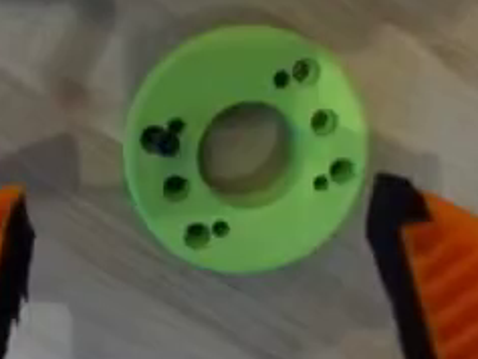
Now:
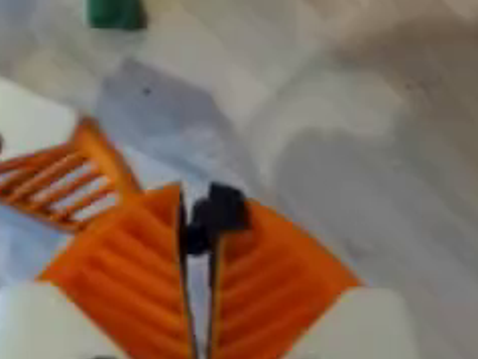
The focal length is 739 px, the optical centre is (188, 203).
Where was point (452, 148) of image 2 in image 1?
[63, 245]
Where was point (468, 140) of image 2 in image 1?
[79, 231]
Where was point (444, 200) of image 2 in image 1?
[74, 312]
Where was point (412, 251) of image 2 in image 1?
out of view
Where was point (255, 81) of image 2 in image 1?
out of view
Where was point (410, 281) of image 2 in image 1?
out of view
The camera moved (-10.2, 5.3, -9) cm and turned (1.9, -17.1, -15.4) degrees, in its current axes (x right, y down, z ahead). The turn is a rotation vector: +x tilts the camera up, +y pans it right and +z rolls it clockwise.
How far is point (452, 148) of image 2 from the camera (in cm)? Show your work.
Match in image 1: (63, 245)
Lens distortion: small
Corrected for the turn = (63, 245) rotated by (-1.9, 17.1, 15.4) degrees = (273, 264)
Parallax in x = 273 - 452 = -179 px
Pixels from centre = 273 - 188 = 85 px
Depth = (focal length * move right - pixels from centre * move ahead) / parallax = (739 * (-10.2) - 85 * (-9)) / (-179) = (-7537.8 - (-765)) / (-179) = -6772.8 / (-179) = 37.8 cm
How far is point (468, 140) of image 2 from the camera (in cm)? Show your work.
Match in image 1: (79, 231)
Lens distortion: small
Corrected for the turn = (79, 231) rotated by (-1.9, 17.1, 15.4) degrees = (292, 255)
Parallax in x = 292 - 468 = -176 px
Pixels from centre = 292 - 188 = 104 px
Depth = (focal length * move right - pixels from centre * move ahead) / parallax = (739 * (-10.2) - 104 * (-9)) / (-176) = (-7537.8 - (-936)) / (-176) = -6601.8 / (-176) = 37.5 cm
